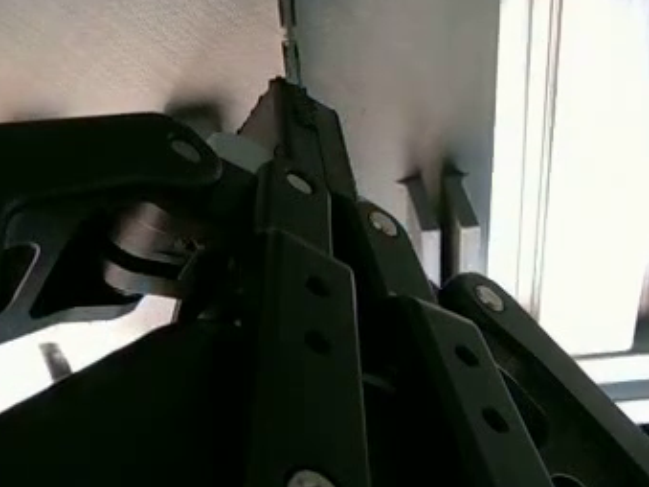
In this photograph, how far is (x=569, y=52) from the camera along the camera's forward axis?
20.1 centimetres

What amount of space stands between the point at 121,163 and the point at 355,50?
102 millimetres

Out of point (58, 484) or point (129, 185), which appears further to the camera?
point (129, 185)

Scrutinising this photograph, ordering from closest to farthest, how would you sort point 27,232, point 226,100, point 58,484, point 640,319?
point 58,484
point 27,232
point 226,100
point 640,319

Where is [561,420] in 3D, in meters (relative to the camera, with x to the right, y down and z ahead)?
(0.032, 0.024, 0.110)

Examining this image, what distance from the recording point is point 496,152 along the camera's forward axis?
21.5 centimetres

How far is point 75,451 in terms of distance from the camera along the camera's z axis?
0.222 feet

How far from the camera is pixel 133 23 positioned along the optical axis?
0.597 feet

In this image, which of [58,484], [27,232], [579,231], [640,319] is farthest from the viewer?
[640,319]

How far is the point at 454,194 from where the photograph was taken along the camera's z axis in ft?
0.68

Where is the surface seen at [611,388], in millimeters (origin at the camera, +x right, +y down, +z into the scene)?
(98, 49, 278)

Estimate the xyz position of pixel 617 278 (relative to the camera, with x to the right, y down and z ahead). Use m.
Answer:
(0.090, 0.010, 0.248)

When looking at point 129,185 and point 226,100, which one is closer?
point 129,185

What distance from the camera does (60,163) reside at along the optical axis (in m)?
0.10

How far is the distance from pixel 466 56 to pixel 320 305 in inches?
4.74

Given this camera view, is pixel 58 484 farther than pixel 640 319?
No

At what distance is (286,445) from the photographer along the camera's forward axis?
0.07m

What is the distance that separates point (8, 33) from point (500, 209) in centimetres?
14.5

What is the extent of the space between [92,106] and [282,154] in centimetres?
8.0

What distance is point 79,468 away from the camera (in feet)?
0.22

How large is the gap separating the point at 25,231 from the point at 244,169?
0.05 m

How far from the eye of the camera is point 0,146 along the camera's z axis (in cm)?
9.4

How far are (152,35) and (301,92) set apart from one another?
50 mm
